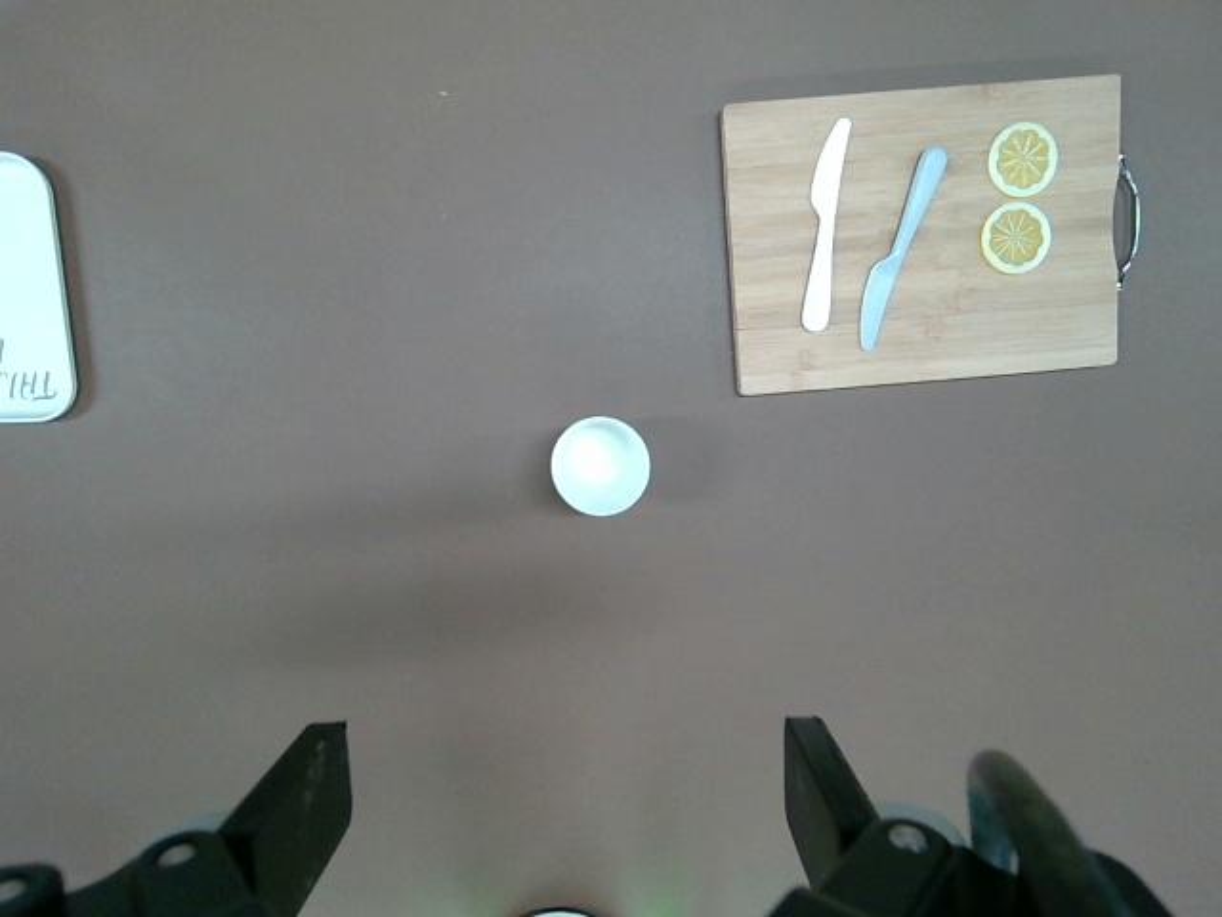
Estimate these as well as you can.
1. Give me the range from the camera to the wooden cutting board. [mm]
630 millimetres
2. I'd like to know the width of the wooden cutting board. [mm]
328 millimetres
